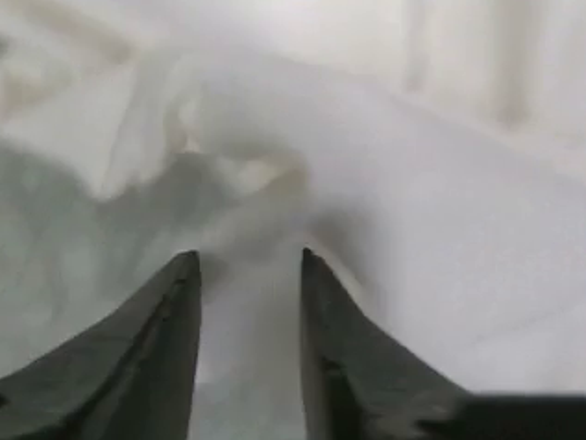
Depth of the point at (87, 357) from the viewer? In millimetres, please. 91 millimetres, roughly.
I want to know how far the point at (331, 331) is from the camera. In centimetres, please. Somewhere near 10.3 centimetres.
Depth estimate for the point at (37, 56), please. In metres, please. It's about 0.216 metres away.
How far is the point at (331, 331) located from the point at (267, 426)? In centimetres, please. Best guess: 22.2 centimetres.
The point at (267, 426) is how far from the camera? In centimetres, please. Looks like 31.2 centimetres.
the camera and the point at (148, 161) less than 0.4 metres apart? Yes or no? yes
